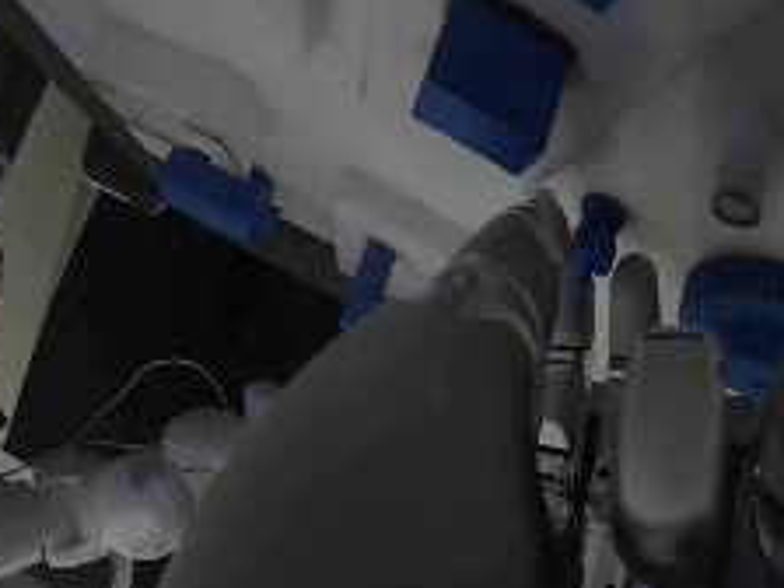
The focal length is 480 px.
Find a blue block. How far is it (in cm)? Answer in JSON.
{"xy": [495, 78], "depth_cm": 6.9}
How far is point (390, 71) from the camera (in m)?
0.099
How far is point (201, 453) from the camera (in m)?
0.376
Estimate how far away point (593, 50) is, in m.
0.069
